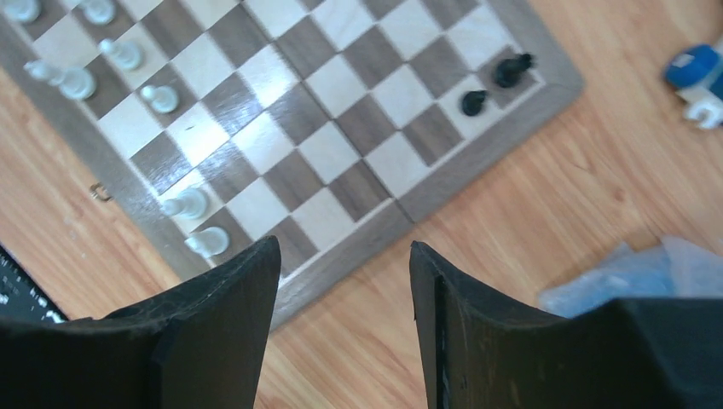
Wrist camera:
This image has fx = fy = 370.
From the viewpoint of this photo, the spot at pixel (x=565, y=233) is 26.4 centimetres away.
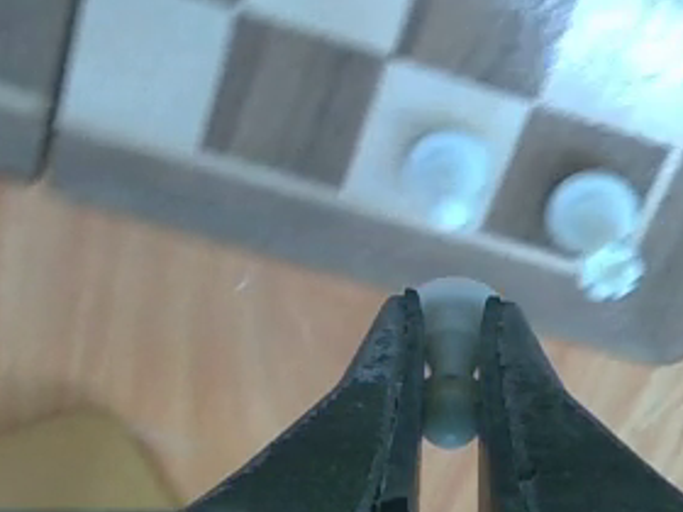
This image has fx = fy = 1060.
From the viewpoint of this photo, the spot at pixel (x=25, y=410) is 28.3 centimetres away.
